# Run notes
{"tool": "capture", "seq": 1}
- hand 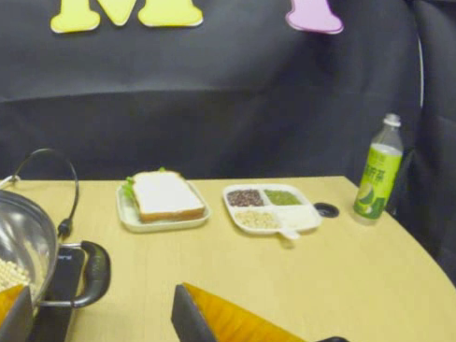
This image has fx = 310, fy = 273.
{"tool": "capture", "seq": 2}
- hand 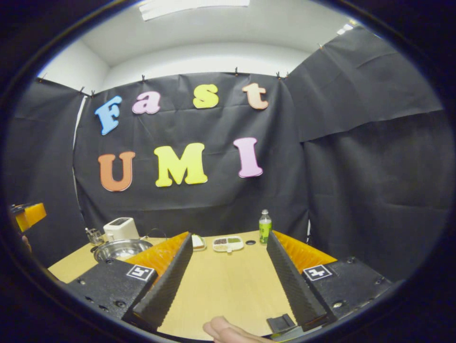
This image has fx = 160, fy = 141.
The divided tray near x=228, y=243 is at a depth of 72.5 centimetres.
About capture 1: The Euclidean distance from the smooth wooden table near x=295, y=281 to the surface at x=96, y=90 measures 60.2 centimetres.
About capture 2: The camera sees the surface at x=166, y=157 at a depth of 99.3 centimetres.
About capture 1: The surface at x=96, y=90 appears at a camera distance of 62.7 centimetres.
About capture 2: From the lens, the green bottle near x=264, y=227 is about 67.4 centimetres away.
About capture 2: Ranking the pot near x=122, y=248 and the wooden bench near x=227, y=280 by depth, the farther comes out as the pot.
